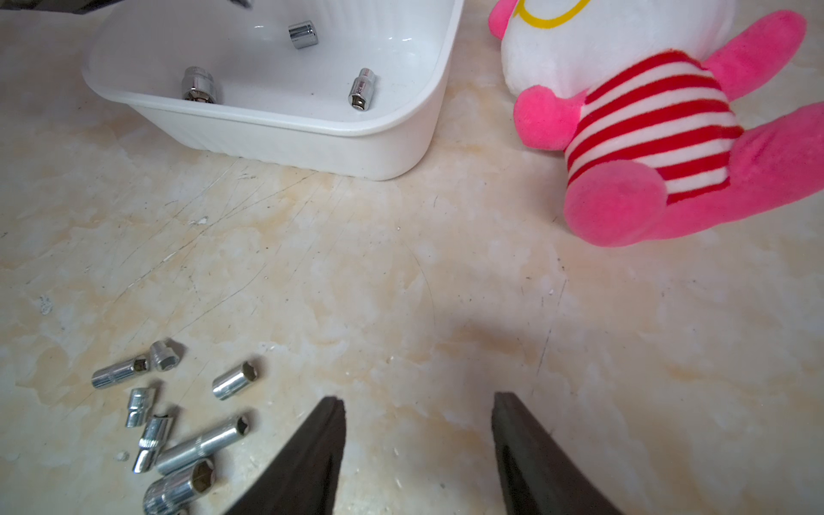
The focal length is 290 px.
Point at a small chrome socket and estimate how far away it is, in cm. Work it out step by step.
Position in the image: (362, 92)
Opposite edges: (356, 108), (369, 69)
Apparent size = sqrt((369 - 356)^2 + (108 - 69)^2) = 41 px
True size ≈ 3.3 cm
Depth = focal length * true size / apparent size = 290 * 3.3 / 41 = 23.3 cm
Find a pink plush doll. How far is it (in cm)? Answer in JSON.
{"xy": [625, 88], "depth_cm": 14.6}
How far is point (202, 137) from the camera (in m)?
0.210
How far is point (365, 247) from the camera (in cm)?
20.1
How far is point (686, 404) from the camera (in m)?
0.155
